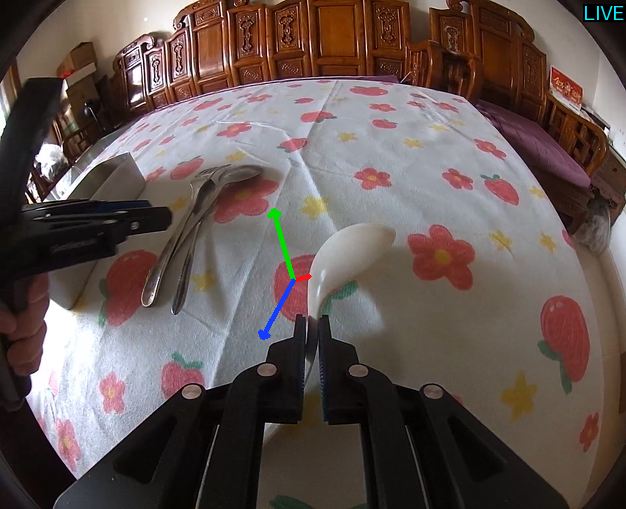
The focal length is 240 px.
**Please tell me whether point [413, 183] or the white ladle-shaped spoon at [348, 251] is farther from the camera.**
Point [413, 183]

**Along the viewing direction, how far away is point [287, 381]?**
Approx. 77 mm

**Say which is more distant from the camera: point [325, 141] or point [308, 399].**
Point [325, 141]

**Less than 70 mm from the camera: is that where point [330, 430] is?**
No

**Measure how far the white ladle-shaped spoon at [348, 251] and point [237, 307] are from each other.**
Approx. 78 mm

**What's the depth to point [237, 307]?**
Approx. 148 mm

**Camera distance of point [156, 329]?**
Approx. 142 mm

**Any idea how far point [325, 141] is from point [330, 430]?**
Approx. 278 mm

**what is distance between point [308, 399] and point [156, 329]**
Approx. 116 mm

